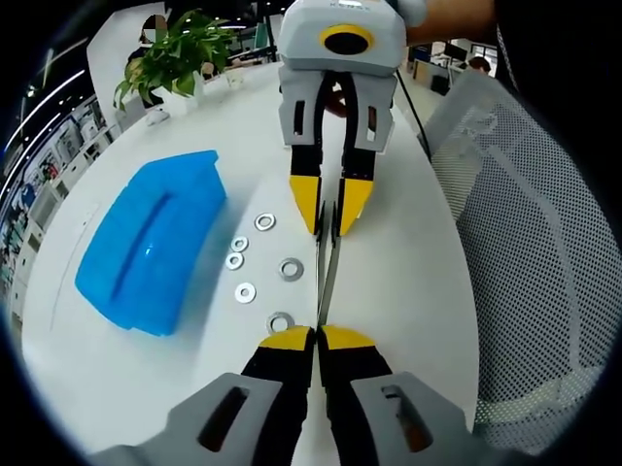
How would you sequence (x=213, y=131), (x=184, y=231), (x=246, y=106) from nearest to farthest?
(x=184, y=231) < (x=213, y=131) < (x=246, y=106)

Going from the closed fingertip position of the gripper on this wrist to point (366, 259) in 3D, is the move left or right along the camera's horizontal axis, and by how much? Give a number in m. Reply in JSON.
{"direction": "right", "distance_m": 0.035}

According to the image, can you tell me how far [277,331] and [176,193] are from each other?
0.20 meters

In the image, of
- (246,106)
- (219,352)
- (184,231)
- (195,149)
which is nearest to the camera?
(219,352)

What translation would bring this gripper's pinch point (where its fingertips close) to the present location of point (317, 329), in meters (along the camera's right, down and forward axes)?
(-0.002, 0.003, 0.005)

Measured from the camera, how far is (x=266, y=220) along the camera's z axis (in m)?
0.18

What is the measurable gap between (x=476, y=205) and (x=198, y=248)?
30.6 cm

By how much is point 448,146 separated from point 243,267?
0.31m

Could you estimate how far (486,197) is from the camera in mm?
180

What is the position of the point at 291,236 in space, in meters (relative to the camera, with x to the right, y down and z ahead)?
(-0.020, 0.003, 0.168)

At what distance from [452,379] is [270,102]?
0.55 m

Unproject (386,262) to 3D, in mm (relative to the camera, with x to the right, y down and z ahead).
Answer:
(54, 22, 149)

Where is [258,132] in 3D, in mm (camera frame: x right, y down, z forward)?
(-93, -163, 294)

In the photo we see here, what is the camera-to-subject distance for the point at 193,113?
44.1 cm

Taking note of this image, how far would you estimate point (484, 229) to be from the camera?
0.18 meters

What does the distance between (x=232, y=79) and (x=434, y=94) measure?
4335mm

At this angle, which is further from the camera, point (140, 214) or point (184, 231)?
point (140, 214)

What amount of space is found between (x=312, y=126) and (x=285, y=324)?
0.14 meters

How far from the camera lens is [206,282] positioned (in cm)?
14.3

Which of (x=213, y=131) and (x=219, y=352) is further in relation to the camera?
(x=213, y=131)

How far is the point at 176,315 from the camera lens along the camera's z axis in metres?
0.12

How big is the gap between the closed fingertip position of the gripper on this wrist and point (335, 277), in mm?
41

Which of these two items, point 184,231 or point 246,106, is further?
point 246,106

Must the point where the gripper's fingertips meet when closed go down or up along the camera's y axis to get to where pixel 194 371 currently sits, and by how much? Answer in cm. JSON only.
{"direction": "down", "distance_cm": 3.8}

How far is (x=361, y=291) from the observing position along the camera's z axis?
13.7 centimetres

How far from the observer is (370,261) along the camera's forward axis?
0.494ft

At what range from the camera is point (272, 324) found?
124 mm
